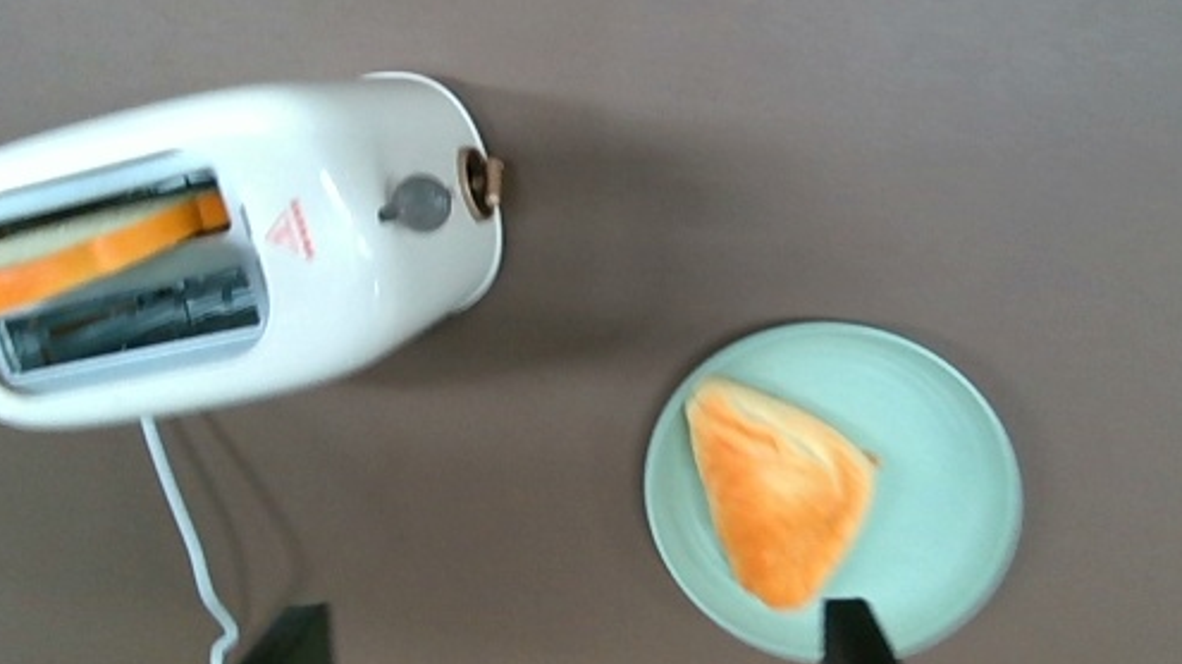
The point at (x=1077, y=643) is 0.0cm above the work surface.
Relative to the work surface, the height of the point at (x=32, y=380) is 15.3cm.
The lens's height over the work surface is 49.5cm.
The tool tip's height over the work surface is 35.8cm.
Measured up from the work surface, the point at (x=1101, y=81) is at 0.0cm.
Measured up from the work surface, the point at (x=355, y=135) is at 13.8cm.
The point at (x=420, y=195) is 13.5cm above the work surface.
